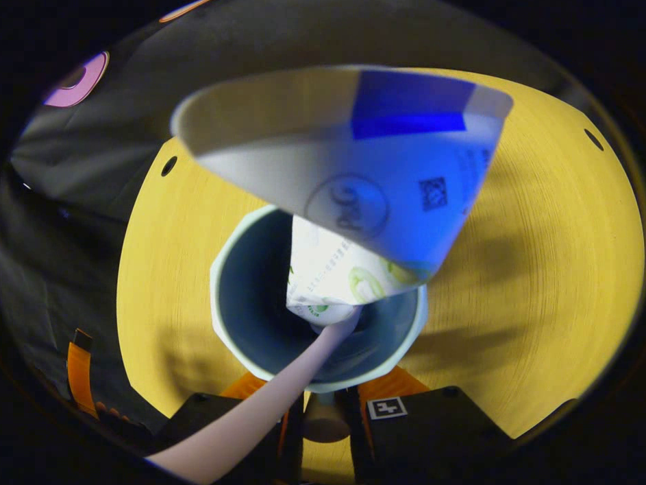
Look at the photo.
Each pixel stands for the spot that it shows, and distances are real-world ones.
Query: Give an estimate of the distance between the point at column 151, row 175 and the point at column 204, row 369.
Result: 42.8 centimetres
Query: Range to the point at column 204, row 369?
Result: 17.9 centimetres
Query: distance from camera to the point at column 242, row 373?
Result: 16.3 centimetres
